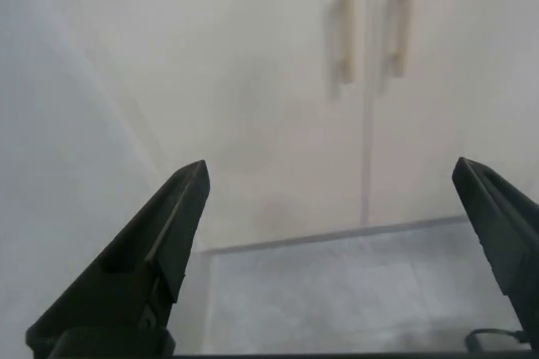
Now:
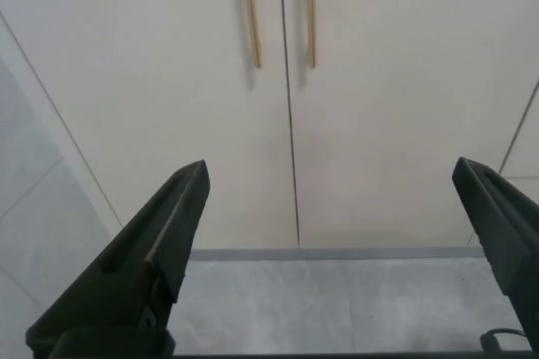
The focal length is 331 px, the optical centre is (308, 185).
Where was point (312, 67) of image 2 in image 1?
[396, 76]
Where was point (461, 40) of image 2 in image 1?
[531, 35]
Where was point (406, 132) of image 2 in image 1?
[471, 119]
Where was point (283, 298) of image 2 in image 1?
[353, 272]
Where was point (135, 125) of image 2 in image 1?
[226, 144]
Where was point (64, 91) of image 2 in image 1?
[162, 124]
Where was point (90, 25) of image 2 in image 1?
[192, 64]
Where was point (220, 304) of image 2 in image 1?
[298, 285]
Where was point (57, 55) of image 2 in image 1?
[158, 94]
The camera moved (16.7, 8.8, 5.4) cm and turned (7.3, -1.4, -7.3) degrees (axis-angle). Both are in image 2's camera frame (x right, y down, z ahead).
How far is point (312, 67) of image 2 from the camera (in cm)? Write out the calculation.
Match in image 1: (396, 76)
Lens distortion: small
Corrected for the turn = (396, 76) rotated by (-7.3, 1.4, 7.3) degrees = (412, 133)
Parallax in x = 412 - 312 = 100 px
Pixels from centre = 412 - 308 = 104 px
Depth = (focal length * move right - pixels from centre * move ahead) / parallax = (331 * 16.7 - 104 * 5.4) / 100 = (5527.7 - 561.6) / 100 = 4966.1 / 100 = 49.7 cm
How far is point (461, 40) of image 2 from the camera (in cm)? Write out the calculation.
Match in image 1: (531, 35)
Lens distortion: small
Corrected for the turn = (531, 35) rotated by (-7.3, 1.4, 7.3) degrees = (547, 110)
Parallax in x = 547 - 461 = 86 px
Pixels from centre = 547 - 308 = 239 px
Depth = (focal length * move right - pixels from centre * move ahead) / parallax = (331 * 16.7 - 239 * 5.4) / 86 = (5527.7 - 1290.6) / 86 = 4237.1 / 86 = 49.3 cm
